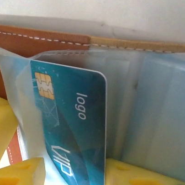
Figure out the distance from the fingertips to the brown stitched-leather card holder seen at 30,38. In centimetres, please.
6.6
